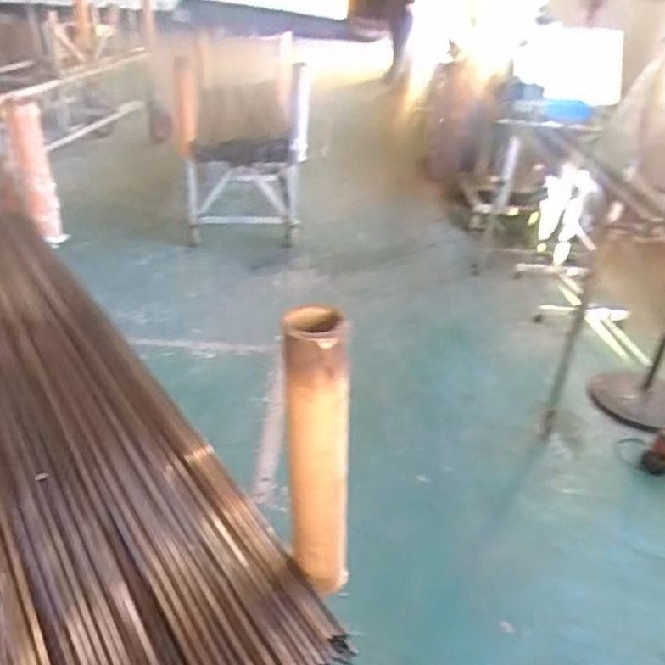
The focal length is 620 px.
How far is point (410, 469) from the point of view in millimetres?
2071

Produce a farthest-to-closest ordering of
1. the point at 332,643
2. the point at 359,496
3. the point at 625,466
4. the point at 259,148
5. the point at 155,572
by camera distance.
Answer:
the point at 259,148 → the point at 625,466 → the point at 359,496 → the point at 155,572 → the point at 332,643

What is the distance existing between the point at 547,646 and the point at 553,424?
86.8 centimetres

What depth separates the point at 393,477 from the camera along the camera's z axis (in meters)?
2.031

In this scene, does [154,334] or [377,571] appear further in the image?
[154,334]

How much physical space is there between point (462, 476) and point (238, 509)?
112.6cm

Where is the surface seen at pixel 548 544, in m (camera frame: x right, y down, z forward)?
(0.639, 0.629, 1.843)

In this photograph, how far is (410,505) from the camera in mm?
1952

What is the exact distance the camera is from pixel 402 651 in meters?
1.550

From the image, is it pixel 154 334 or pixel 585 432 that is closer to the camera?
pixel 585 432

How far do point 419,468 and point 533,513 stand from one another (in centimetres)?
38.1

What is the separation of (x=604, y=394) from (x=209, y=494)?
67.79 inches

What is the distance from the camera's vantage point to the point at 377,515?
1904 mm

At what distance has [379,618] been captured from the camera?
1.622 metres

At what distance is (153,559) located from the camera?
1020 millimetres

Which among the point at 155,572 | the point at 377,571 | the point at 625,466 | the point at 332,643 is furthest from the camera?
the point at 625,466

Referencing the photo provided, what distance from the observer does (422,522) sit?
190.1 centimetres

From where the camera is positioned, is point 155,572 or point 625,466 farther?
point 625,466

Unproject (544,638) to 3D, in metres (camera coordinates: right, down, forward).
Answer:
(0.538, 0.775, 1.578)

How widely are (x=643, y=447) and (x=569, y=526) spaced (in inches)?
19.97

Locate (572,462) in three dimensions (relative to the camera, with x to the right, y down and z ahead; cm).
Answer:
(82.8, 45.0, 215.3)

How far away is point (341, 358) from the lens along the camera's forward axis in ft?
2.605

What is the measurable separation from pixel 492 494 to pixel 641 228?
3.040 feet
